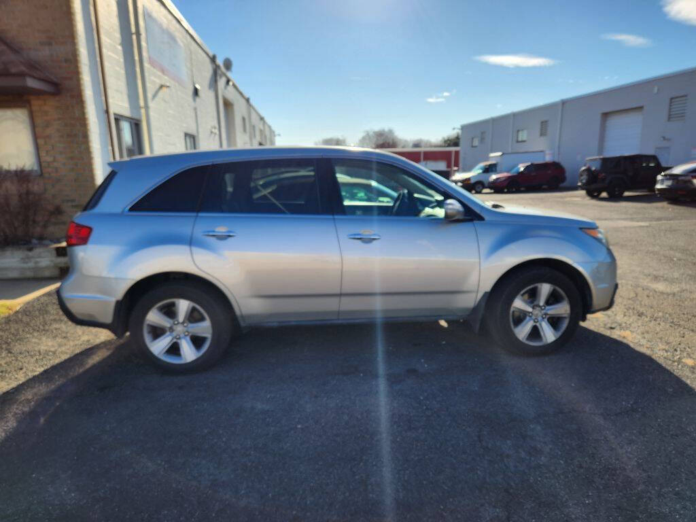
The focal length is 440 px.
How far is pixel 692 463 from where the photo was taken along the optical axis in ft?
8.04

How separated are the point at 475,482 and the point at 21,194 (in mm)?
7879

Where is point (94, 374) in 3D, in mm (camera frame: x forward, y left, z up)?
(3660, 2101, -939)

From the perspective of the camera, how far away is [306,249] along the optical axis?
11.3 ft

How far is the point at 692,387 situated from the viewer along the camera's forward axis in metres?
3.28

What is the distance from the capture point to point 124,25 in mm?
9047

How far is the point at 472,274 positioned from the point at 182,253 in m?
2.32

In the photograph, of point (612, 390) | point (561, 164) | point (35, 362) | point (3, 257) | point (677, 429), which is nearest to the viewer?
point (677, 429)

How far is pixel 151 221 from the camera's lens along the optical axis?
134 inches

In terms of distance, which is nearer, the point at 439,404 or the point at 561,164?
the point at 439,404

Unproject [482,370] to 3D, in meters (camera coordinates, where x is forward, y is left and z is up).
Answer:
(3.61, -1.10, -0.90)

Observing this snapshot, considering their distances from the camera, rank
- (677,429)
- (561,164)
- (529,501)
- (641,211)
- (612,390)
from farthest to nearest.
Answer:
(561,164), (641,211), (612,390), (677,429), (529,501)

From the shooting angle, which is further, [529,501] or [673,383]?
[673,383]

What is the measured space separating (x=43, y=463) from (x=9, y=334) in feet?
8.58

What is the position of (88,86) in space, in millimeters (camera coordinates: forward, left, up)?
(7676, 4524, 3034)

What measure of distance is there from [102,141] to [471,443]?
8247 millimetres

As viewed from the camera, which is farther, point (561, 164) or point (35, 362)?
point (561, 164)

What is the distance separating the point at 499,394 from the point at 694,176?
1700 cm

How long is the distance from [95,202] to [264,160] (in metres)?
1.37

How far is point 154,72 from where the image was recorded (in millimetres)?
10430

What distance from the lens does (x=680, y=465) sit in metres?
2.43

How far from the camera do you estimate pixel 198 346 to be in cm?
361

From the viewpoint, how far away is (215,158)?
3613 millimetres
